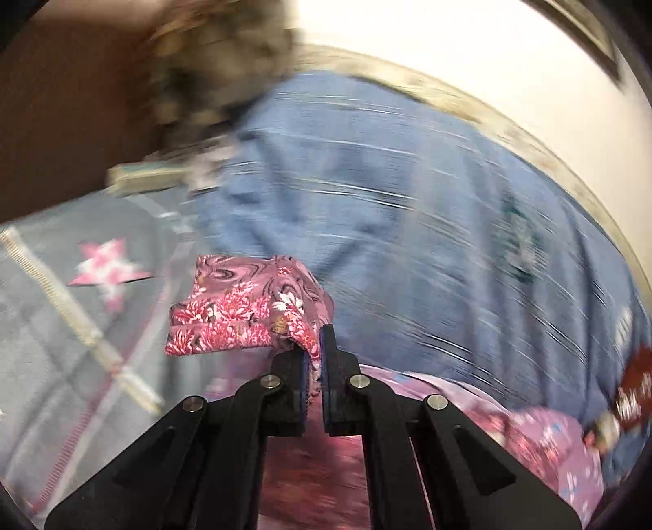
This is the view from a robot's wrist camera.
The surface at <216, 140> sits 413 millimetres from the camera.
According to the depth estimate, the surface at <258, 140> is 346 millimetres from the camera.
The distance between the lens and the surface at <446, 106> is 472 millimetres.
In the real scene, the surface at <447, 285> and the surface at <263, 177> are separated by 310 millimetres, point to point.
